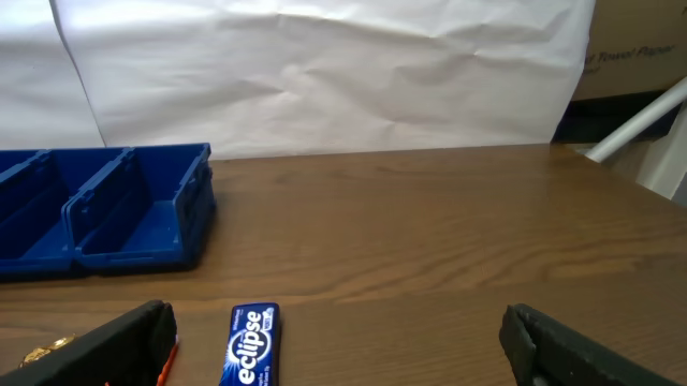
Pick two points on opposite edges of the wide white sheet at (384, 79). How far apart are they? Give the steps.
Physical size ≈ 79.8 cm
Edge pixels: (84, 79), (579, 79)
Size in pixels = 579 - 84 = 495 px
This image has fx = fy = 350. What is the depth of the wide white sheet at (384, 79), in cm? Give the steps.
Distance = focal length * physical size / size in pixels = 350 * 79.8 / 495 = 56.4 cm
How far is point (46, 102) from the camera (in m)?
0.518
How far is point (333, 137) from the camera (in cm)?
61.5
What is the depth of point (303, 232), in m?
0.426
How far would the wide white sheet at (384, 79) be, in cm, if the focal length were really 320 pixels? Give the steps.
Distance = focal length * physical size / size in pixels = 320 * 79.8 / 495 = 51.6 cm
